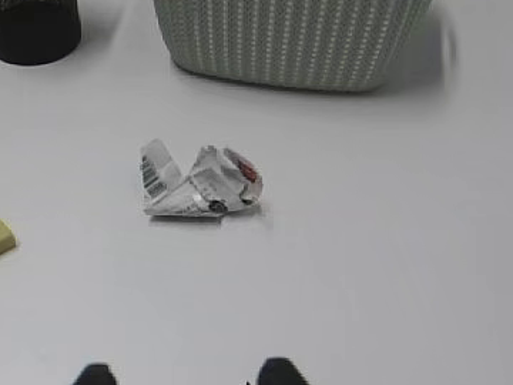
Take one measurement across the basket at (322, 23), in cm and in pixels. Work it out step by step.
Physical size: about 17.5 cm
Edges: (160, 23), (416, 23)
Size in pixels = 416 - 160 = 256 px
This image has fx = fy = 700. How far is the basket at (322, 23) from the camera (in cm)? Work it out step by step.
Depth = focal length * physical size / size in pixels = 700 * 17.5 / 256 = 47.9 cm
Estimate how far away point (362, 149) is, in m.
0.48
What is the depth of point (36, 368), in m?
0.37
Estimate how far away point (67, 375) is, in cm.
37.1
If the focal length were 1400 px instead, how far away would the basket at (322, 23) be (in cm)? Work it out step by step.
Depth = focal length * physical size / size in pixels = 1400 * 17.5 / 256 = 95.7 cm
